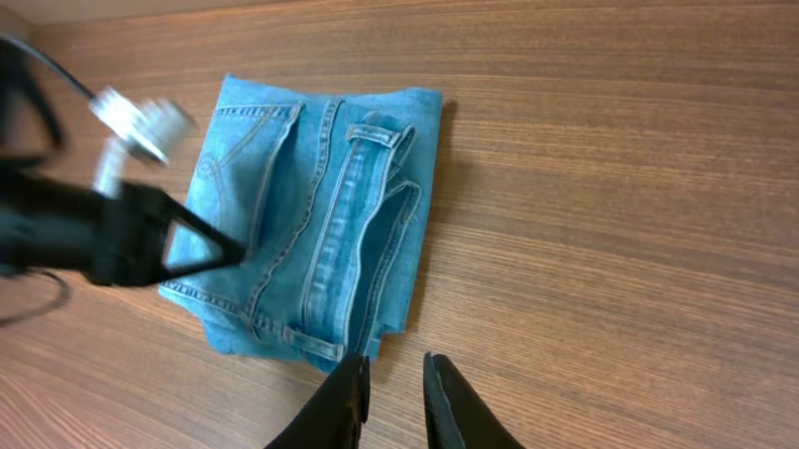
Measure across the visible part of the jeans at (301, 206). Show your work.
Real span ≈ 24.4 cm
Edges: (275, 357), (321, 94)
Span in the image = √((321 − 275)² + (357 − 94)²) = 267 px
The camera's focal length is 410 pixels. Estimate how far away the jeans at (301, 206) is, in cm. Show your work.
Depth = focal length × real span / span in the image = 410 × 24.4 / 267 = 37.5 cm
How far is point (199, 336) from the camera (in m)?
0.386
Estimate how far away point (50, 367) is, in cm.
45.1
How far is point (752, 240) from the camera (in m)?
0.250
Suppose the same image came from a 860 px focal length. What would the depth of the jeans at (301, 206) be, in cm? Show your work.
Depth = focal length × real span / span in the image = 860 × 24.4 / 267 = 78.6 cm
